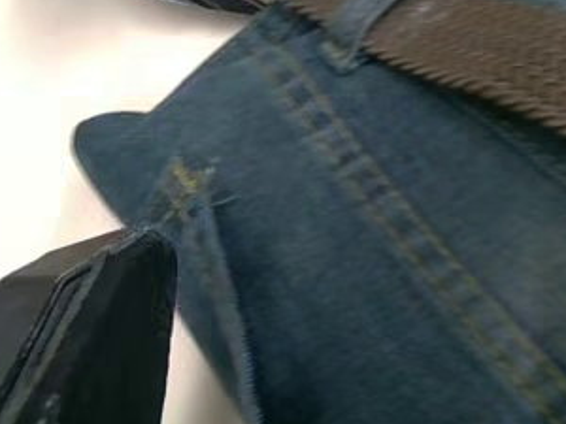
How far is the spot at pixel (x=470, y=115) located from the spot at pixel (x=402, y=240)?
a: 4.1 centimeters
b: 15.6 centimeters
c: 8.1 centimeters
d: 2.1 centimeters
=> a
Does the camera see the spot at pixel (x=72, y=355) at a greater distance than the spot at pixel (x=395, y=300)?
a: Yes
b: No
=> b
Estimate depth: the spot at pixel (x=470, y=115).
a: 19.9 centimeters
b: 13.5 centimeters
c: 29.5 centimeters
d: 43.6 centimeters
=> a
Give the depth of the spot at pixel (x=314, y=389) relative to the camera.
a: 39.4 centimeters
b: 8.1 centimeters
c: 86.7 centimeters
d: 17.9 centimeters
=> d
What's the distance between the spot at pixel (x=72, y=355) and the spot at pixel (x=370, y=83)?
a: 8.4 centimeters
b: 2.3 centimeters
c: 16.1 centimeters
d: 4.4 centimeters
=> c
